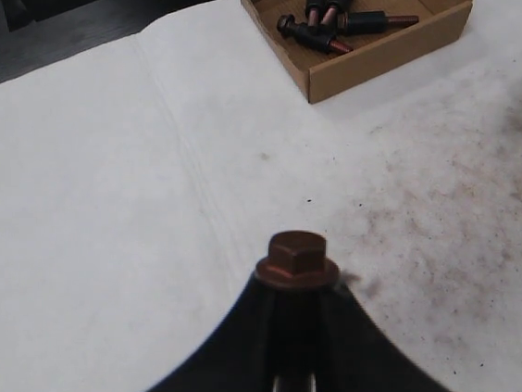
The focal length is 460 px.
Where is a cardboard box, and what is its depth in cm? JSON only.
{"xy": [388, 52], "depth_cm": 37.6}
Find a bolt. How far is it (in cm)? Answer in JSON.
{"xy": [295, 255], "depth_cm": 10.4}
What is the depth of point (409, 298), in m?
0.30
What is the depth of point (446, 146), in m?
0.35
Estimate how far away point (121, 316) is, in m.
0.31
